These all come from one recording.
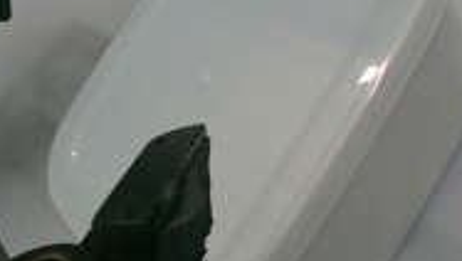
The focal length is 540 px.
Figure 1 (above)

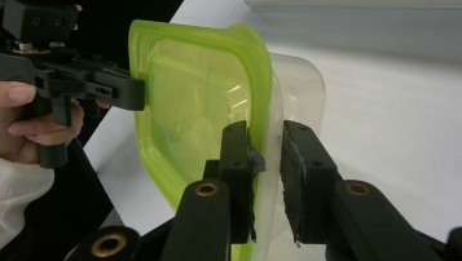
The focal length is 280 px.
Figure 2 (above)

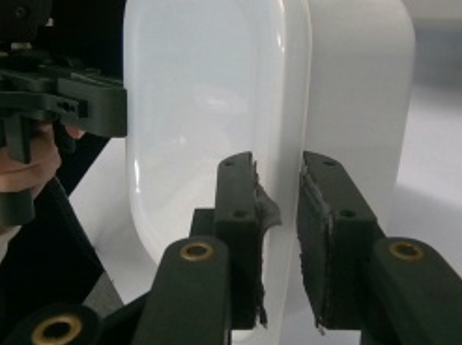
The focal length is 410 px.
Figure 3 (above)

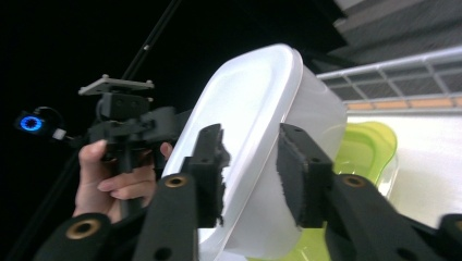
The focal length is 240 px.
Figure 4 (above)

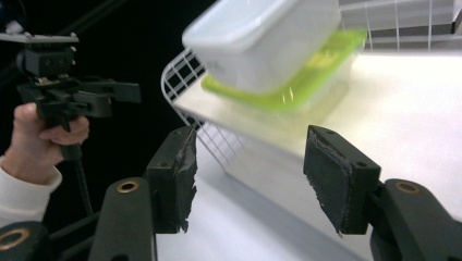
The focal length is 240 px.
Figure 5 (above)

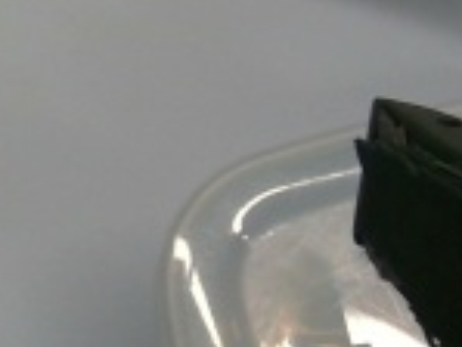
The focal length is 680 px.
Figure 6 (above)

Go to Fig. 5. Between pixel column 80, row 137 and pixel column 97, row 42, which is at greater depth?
pixel column 97, row 42

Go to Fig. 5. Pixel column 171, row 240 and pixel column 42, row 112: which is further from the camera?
pixel column 171, row 240

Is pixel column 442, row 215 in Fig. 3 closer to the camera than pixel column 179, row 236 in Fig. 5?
Yes

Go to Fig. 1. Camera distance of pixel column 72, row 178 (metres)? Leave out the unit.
0.182

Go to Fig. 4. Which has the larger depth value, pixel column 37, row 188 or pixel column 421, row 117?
pixel column 37, row 188

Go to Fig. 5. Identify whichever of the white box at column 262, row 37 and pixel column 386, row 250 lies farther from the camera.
white box at column 262, row 37

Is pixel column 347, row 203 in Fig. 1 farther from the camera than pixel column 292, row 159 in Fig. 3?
Yes

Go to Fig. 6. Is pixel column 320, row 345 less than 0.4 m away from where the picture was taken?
Yes

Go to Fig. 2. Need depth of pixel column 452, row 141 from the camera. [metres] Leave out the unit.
0.151

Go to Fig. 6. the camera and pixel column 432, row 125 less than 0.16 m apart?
Yes

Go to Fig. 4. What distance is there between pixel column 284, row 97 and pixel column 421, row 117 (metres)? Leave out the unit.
0.124

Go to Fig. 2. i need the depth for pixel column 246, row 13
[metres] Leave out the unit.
0.339

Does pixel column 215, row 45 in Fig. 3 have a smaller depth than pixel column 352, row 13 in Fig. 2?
Yes

